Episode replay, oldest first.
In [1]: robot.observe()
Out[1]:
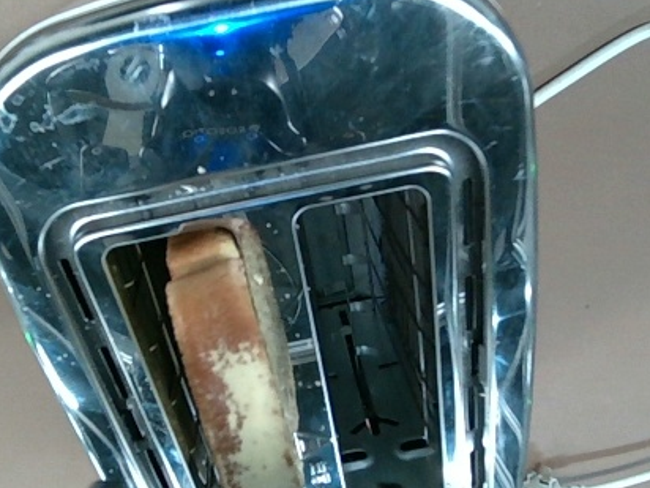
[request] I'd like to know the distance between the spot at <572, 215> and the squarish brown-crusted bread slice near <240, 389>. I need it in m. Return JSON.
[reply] {"estimate_m": 0.299}
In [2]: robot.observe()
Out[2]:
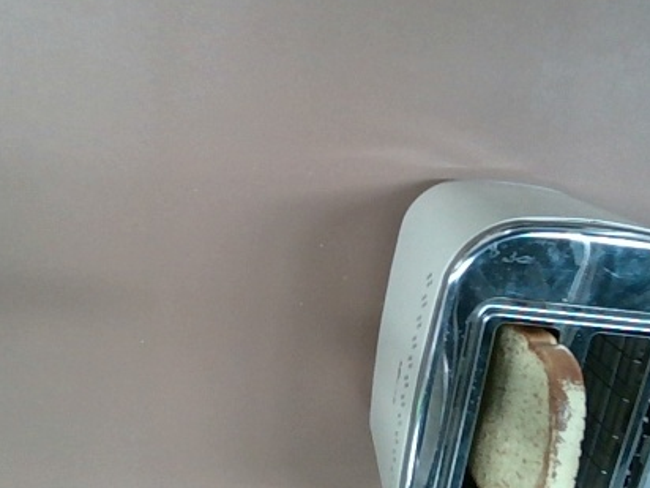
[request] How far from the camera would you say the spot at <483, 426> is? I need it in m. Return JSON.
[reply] {"estimate_m": 0.369}
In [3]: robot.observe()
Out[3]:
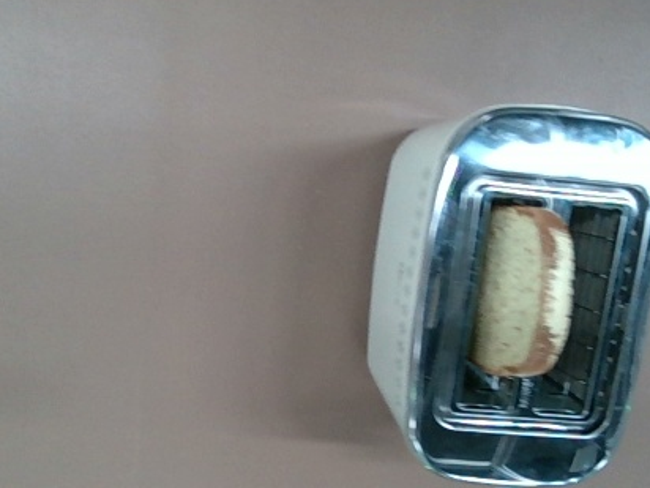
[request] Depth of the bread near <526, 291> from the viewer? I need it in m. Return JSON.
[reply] {"estimate_m": 0.361}
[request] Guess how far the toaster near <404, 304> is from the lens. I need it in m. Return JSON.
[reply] {"estimate_m": 0.417}
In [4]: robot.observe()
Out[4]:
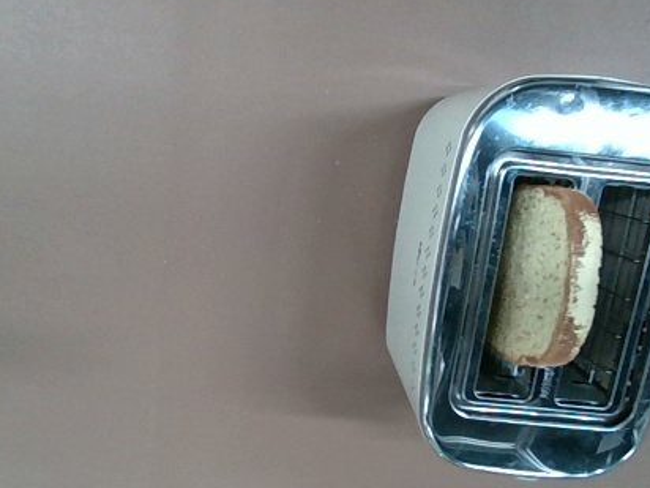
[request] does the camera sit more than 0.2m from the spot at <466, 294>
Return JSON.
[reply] {"estimate": true}
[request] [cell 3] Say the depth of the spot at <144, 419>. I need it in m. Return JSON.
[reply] {"estimate_m": 0.555}
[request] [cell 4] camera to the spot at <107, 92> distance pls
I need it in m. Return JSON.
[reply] {"estimate_m": 0.510}
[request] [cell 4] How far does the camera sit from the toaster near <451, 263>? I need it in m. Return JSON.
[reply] {"estimate_m": 0.368}
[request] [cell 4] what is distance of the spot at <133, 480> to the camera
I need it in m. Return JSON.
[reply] {"estimate_m": 0.572}
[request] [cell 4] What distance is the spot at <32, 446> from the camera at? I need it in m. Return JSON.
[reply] {"estimate_m": 0.561}
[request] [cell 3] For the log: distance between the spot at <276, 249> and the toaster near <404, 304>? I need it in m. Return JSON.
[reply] {"estimate_m": 0.169}
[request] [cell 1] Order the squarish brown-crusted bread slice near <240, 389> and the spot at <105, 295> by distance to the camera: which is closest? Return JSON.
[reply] {"estimate": "squarish brown-crusted bread slice near <240, 389>"}
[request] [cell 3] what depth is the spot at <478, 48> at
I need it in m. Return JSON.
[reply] {"estimate_m": 0.549}
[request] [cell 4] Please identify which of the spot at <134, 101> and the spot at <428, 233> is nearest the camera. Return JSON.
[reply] {"estimate": "spot at <428, 233>"}
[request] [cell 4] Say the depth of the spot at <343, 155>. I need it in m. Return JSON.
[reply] {"estimate_m": 0.528}
